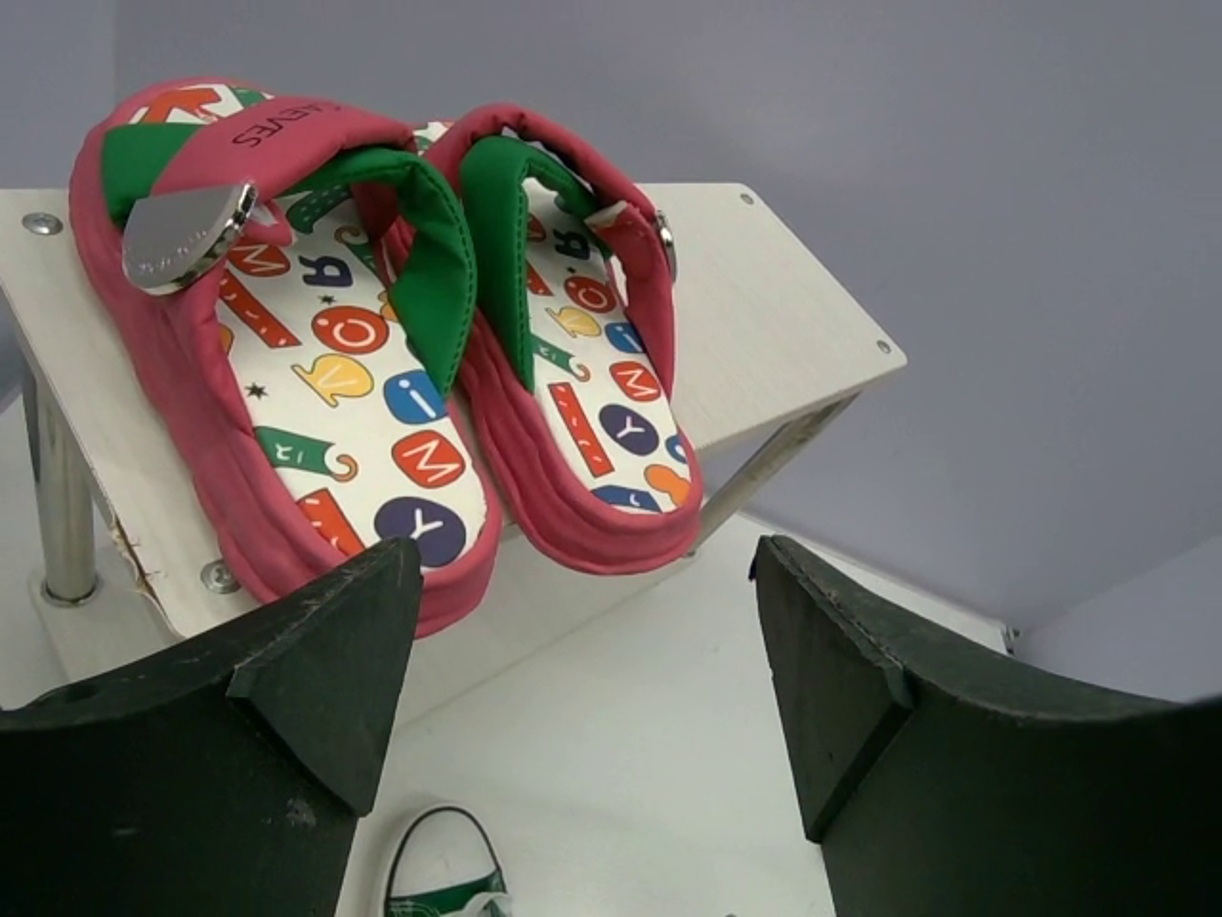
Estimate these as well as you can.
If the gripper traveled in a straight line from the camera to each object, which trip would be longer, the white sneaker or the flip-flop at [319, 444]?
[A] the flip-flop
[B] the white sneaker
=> B
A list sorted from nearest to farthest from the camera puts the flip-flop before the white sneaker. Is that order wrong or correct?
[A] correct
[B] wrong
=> A
